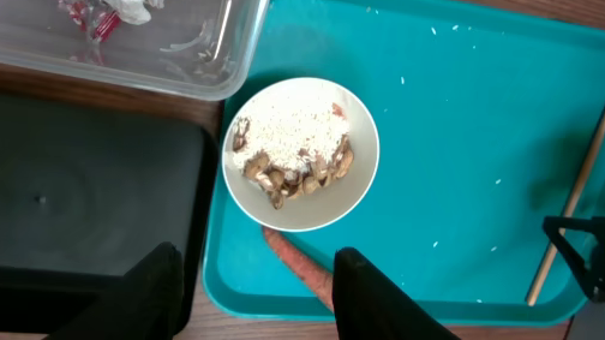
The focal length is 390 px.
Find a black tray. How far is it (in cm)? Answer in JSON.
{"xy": [35, 190], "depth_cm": 31.0}
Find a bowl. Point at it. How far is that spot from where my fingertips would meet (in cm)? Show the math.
Where the fingertips would meet: pixel (255, 263), depth ~ 9.5 cm
Bowl: pixel (310, 212), depth ~ 31.7 cm
Forward = object depth - fingertip depth = 31.7 - 9.5 = 22.2 cm
Right of the fingertips ~ 4.2 cm
Down from the fingertips ~ 3.7 cm
Distance = sqrt(forward**2 + right**2 + down**2) = sqrt(22.2**2 + 4.2**2 + 3.7**2) = 22.9 cm
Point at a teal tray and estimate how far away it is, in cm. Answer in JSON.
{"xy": [480, 81], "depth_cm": 34.9}
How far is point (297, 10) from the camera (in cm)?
30.9
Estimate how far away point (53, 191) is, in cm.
31.2
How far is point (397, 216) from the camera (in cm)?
36.8
